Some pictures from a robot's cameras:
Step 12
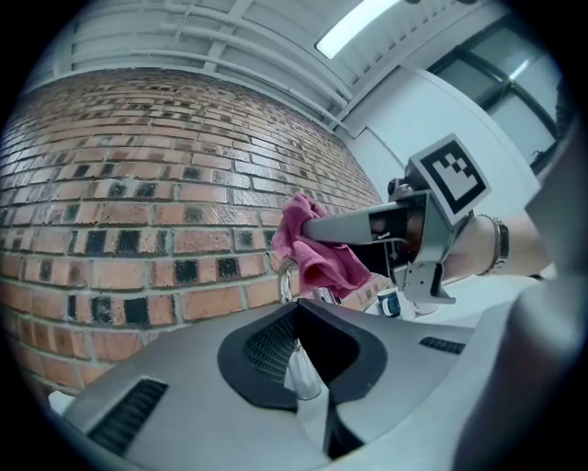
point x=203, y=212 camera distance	27.0 centimeters
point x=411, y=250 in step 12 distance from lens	9.9 centimeters
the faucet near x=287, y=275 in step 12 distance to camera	21.2 centimeters
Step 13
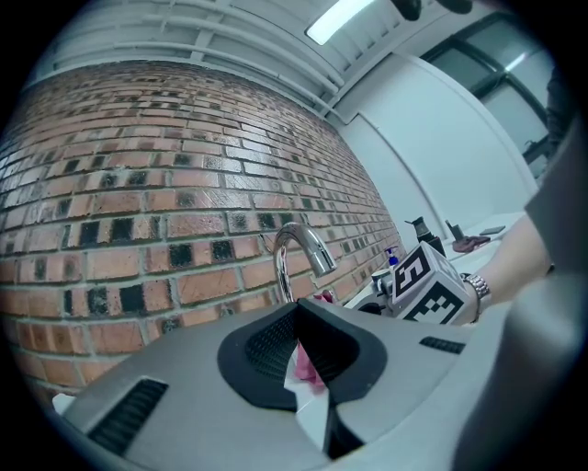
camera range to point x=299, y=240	14.6 centimeters
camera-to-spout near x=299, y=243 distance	14.6 centimeters
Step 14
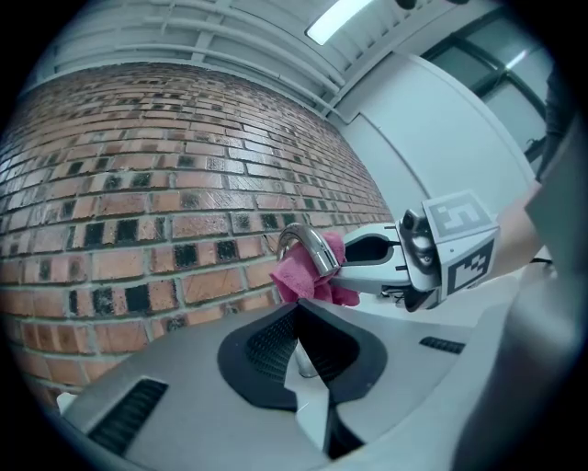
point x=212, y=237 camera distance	25.6 centimeters
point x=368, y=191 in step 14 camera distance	100.4 centimeters
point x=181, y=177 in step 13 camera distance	25.1 centimeters
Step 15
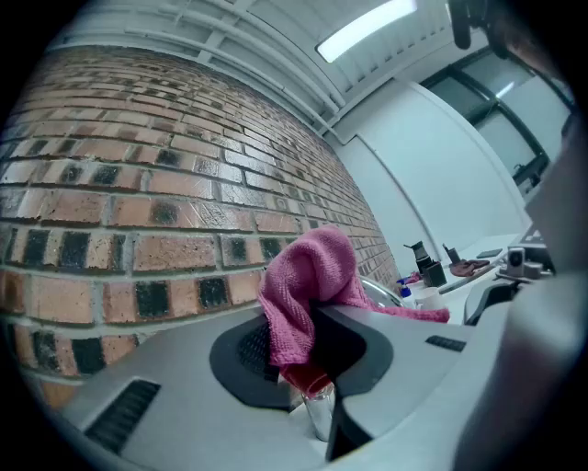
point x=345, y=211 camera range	70.5 centimeters
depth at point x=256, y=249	24.5 centimeters
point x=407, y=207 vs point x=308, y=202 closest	point x=308, y=202
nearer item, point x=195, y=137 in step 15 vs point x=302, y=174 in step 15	point x=195, y=137 in step 15
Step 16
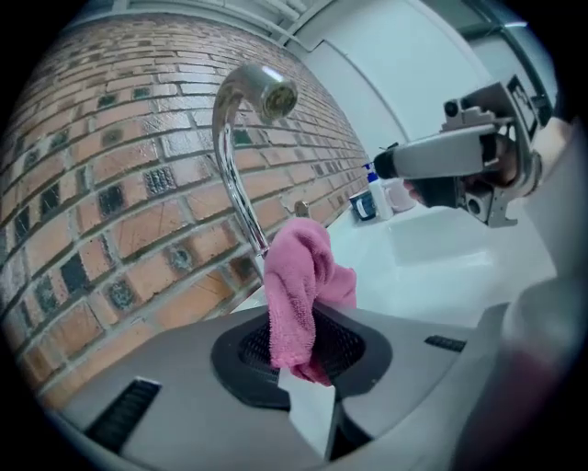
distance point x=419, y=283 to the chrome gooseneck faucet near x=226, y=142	39.1 centimeters
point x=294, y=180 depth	35.0 centimeters
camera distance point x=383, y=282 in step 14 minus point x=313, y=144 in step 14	-63.4 centimeters
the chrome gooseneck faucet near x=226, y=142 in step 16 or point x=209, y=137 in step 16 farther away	point x=209, y=137 in step 16
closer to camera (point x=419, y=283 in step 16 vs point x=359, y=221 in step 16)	point x=419, y=283 in step 16
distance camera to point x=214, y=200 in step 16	20.7 centimeters
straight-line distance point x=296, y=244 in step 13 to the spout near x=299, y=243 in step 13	23.2 centimeters
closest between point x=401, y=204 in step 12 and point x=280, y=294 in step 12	point x=401, y=204 in step 12
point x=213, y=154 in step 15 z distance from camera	26.5 centimeters
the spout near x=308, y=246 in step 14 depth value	14.1 centimeters
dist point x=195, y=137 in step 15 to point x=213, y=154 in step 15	6.8 centimeters
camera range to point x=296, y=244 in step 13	37.7 centimeters
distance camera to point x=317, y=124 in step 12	125.4 centimeters
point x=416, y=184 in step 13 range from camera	98.1 centimeters
